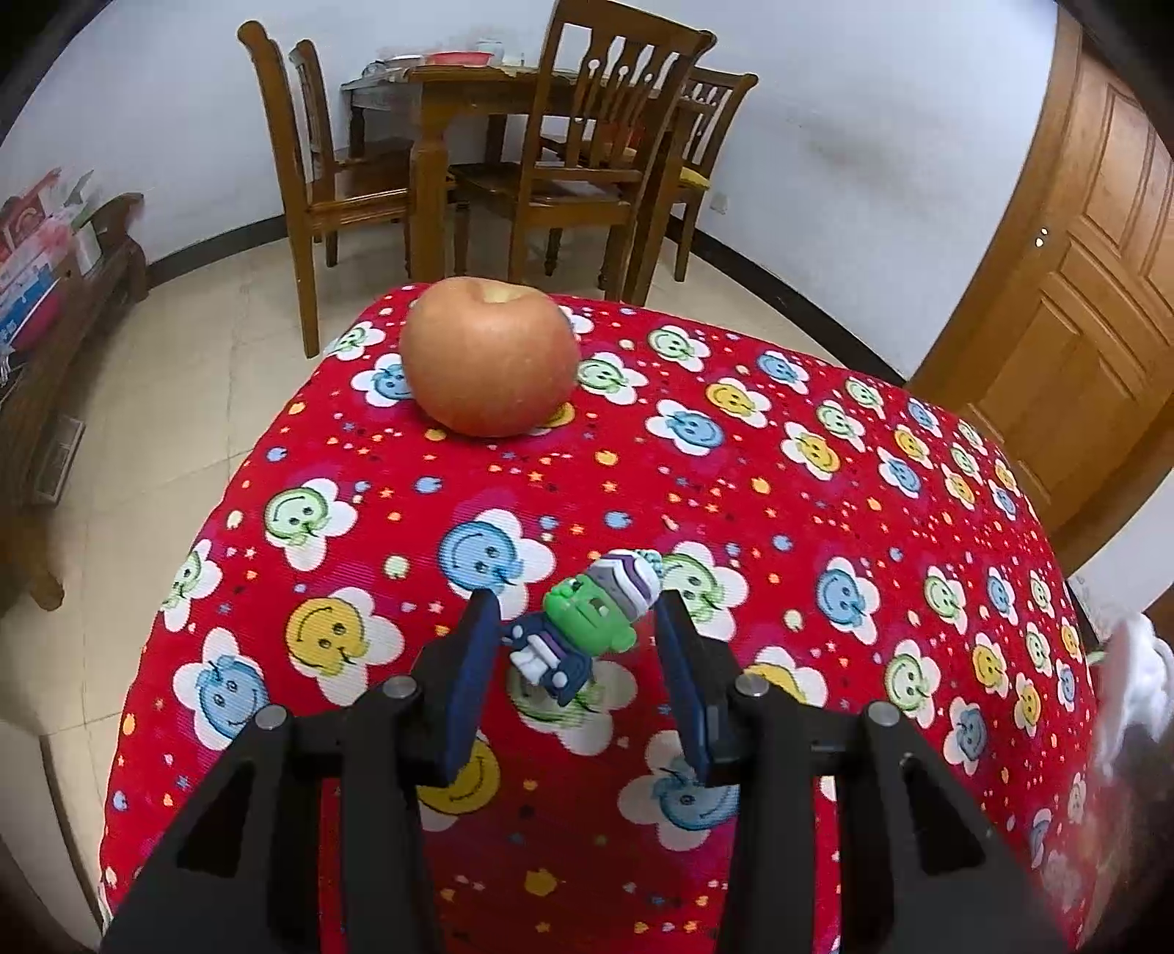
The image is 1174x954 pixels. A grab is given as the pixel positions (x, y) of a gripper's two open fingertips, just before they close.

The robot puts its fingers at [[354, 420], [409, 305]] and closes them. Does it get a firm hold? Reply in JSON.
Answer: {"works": false, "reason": "slips"}

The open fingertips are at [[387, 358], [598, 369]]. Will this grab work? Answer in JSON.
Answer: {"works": true}

